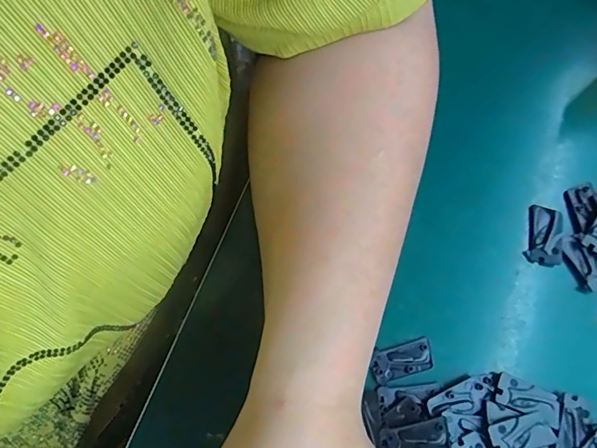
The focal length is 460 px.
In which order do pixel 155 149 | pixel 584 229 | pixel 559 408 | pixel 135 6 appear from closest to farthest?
pixel 135 6
pixel 155 149
pixel 559 408
pixel 584 229

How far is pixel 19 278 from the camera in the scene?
6.27 inches

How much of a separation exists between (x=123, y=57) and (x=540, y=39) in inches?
13.18

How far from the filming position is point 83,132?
151 millimetres

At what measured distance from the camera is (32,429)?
279mm

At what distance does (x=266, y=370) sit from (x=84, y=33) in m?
0.136

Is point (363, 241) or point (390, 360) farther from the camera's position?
point (390, 360)

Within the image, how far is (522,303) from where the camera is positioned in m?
0.265

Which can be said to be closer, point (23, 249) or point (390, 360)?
point (23, 249)

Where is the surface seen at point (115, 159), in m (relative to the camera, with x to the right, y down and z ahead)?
(-0.065, -0.023, 0.160)

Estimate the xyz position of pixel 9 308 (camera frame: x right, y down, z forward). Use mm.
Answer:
(-104, 30, 160)

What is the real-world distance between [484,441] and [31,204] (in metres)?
0.233

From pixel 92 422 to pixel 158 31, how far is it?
0.251 metres

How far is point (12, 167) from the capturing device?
0.144m

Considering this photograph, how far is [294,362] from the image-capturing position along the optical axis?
0.590 ft

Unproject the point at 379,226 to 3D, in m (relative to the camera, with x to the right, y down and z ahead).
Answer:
(0.036, 0.001, 0.204)

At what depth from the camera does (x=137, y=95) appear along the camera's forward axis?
15.6 cm

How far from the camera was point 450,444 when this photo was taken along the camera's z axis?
0.231 metres

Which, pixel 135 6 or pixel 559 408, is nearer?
pixel 135 6

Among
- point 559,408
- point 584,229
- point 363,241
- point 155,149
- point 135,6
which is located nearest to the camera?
point 135,6

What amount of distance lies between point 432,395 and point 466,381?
0.020m

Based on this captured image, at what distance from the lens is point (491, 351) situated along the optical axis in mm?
256

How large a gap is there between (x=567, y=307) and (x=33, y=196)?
27.2cm
